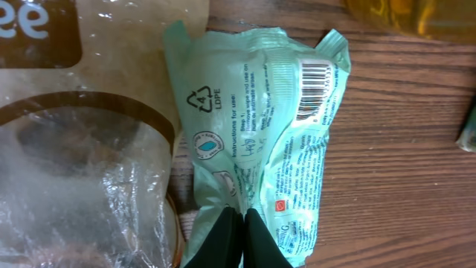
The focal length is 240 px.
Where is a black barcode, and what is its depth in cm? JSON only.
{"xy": [316, 69], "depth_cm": 9.5}
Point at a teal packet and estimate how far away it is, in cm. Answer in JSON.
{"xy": [258, 85], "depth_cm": 8.8}
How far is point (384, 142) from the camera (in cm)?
14.4
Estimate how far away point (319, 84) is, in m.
0.097
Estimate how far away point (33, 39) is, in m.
0.090
